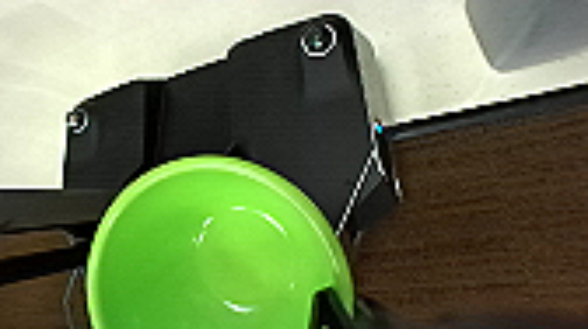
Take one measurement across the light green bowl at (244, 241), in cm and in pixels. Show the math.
True size ≈ 11.5 cm
Endpoints: (96, 241), (337, 241)
Size in pixels = 337 - 96 = 241 px
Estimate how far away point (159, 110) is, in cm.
64.6
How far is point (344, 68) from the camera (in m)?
0.48
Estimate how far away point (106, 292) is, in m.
0.15
